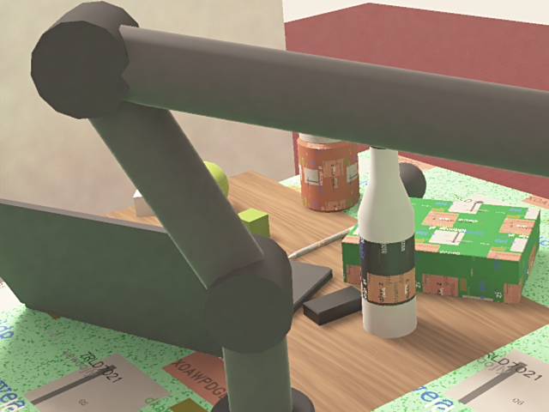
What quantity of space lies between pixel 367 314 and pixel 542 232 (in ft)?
1.128

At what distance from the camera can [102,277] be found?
97.4cm

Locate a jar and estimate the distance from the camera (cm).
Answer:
[328,173], 130.9 cm

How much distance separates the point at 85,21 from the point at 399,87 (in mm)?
231

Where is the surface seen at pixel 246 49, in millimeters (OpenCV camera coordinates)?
(-20, -113, 660)

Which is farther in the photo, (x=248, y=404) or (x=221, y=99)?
(x=248, y=404)

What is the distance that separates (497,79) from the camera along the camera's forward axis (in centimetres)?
490.1

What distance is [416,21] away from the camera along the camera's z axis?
643.5 centimetres

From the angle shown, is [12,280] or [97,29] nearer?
[97,29]

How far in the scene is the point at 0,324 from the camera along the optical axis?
110.1 centimetres

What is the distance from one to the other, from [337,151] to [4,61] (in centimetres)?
52.4

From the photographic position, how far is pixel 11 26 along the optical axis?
1.373 m

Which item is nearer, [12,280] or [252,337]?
[252,337]

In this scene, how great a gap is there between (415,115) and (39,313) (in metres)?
0.662

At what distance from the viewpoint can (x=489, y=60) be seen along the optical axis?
5.284 meters

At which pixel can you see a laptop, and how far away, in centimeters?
(114, 274), 95.5 centimeters

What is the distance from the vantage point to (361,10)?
22.873 feet

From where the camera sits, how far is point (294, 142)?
4.198m

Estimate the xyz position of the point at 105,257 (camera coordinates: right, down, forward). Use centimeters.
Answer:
(-17.4, 5.3, 93.6)
